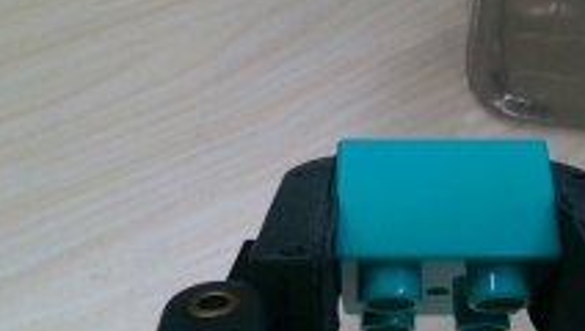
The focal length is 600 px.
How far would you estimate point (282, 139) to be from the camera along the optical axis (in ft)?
0.853

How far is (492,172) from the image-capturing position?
0.091m

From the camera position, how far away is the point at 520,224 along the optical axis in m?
0.086

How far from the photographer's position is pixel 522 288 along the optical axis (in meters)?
0.084

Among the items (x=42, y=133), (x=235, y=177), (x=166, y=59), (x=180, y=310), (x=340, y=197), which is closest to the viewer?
(x=180, y=310)

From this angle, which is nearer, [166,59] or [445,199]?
[445,199]

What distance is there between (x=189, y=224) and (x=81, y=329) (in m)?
0.051

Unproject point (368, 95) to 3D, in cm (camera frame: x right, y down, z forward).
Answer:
(3.5, -3.2, 27.2)

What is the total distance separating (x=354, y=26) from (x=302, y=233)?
23.5 centimetres

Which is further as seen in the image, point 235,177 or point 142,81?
point 142,81

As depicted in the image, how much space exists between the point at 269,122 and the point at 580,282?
20.0cm

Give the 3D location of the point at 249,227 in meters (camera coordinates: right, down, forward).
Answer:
(-0.016, 0.024, 0.235)

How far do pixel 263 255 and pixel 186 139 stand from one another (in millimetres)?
193

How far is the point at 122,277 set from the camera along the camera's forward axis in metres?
0.227

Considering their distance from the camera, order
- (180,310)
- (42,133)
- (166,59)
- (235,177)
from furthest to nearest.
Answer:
(166,59)
(42,133)
(235,177)
(180,310)

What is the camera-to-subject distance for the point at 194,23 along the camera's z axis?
30.9cm

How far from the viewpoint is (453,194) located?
9.0 centimetres

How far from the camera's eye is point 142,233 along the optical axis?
0.780 feet

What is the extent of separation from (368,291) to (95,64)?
0.242 meters

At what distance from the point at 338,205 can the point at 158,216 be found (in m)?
0.162

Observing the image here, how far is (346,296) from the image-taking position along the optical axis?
0.093m

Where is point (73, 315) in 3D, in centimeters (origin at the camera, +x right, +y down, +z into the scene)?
(-7.5, 5.2, 22.0)
